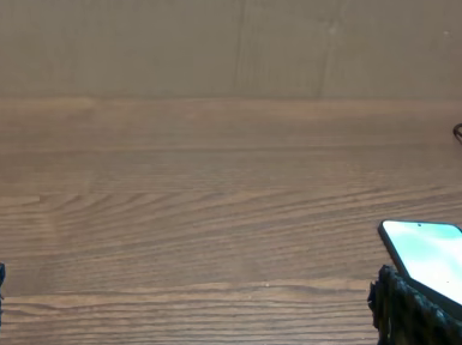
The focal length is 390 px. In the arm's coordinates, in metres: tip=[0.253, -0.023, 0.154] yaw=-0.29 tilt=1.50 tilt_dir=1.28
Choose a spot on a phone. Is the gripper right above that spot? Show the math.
Phone: pixel (435, 253)
Where the gripper would land: below the picture
Error right in the picture ≈ 0.218 m
Error up in the picture ≈ 0.181 m
Picture right, in the arm's axes = (cos(yaw), sin(yaw)) = (cos(-0.29), sin(-0.29)) = (0.958, -0.286)
Picture up, in the arm's axes = (-sin(yaw), cos(yaw)) = (0.286, 0.958)
Move = error right * picture right + error up * picture up = 0.218 * (0.958, -0.286) + 0.181 * (0.286, 0.958) = (0.261, 0.111) m
Goal = tip + move = (0.253, -0.023) + (0.261, 0.111) = (0.514, 0.088) m
Length of the move = sqrt(0.261^2 + 0.111^2) = 0.284 m
Lined up (within 0.02 m)? 0.284 >= 0.02, so no
